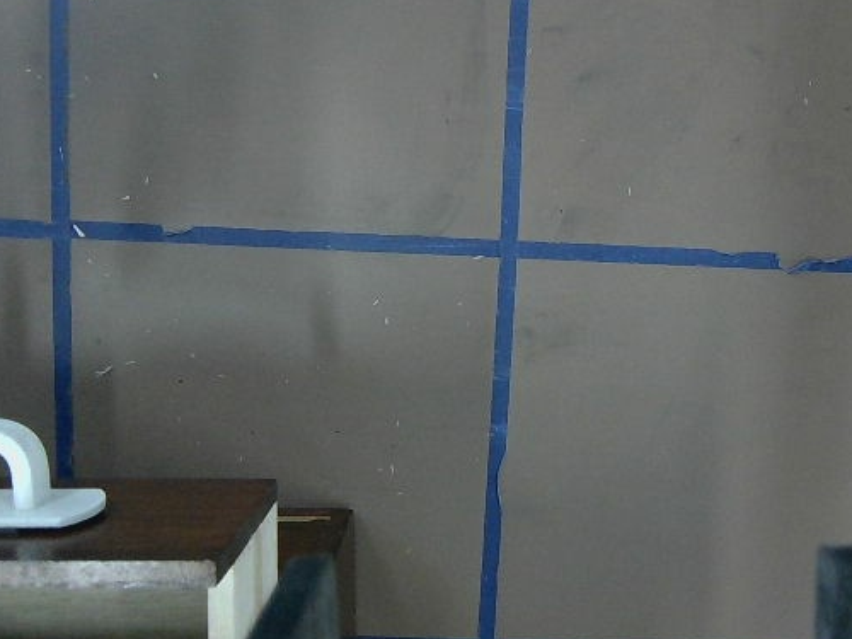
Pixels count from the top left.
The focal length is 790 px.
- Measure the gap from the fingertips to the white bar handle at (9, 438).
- Roughly 10.6 inches.
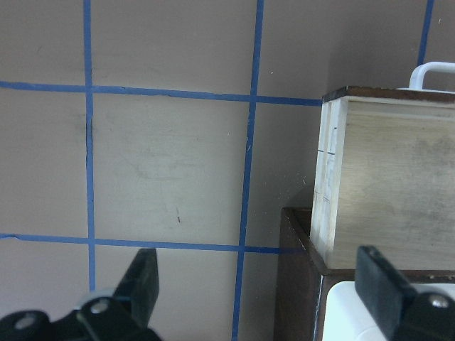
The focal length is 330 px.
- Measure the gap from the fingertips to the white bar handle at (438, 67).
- Roughly 12.0 inches.
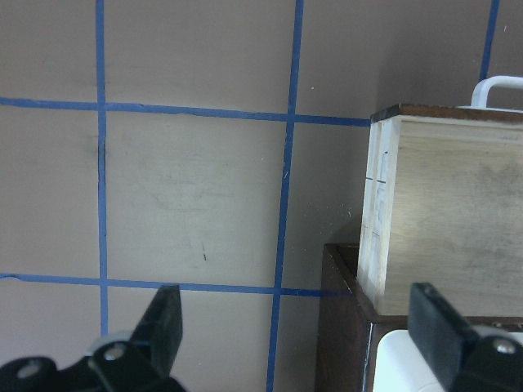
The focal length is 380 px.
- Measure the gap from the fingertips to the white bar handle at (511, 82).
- Roughly 12.0 inches.
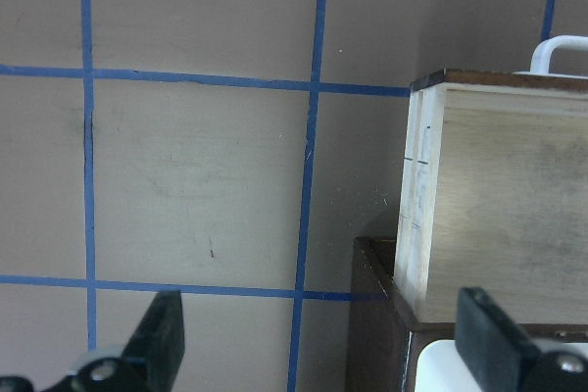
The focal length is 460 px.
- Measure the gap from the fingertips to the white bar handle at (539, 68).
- Roughly 11.2 inches.
